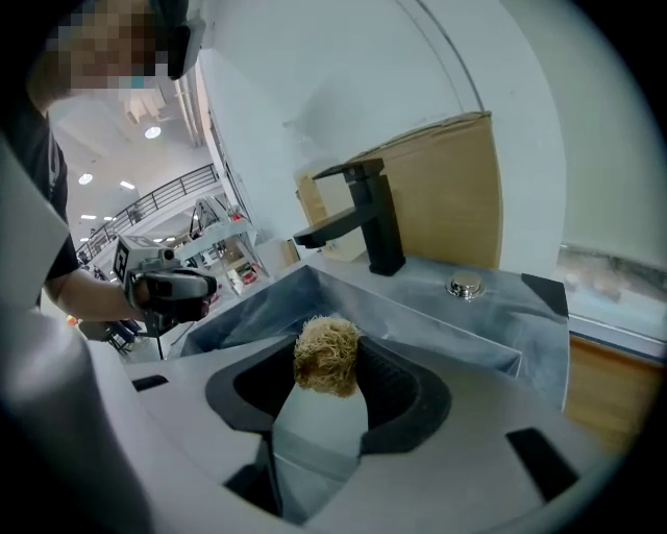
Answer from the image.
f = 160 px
The camera is separated from pixel (402, 203) by 26 centimetres.
Given pixel (243, 175) and pixel (214, 190), the farther one from the lens is pixel (214, 190).
Of pixel (388, 332) and pixel (428, 306), nearest the camera position is pixel (428, 306).
Out of pixel (351, 172) and pixel (196, 236), closest to the camera is pixel (351, 172).
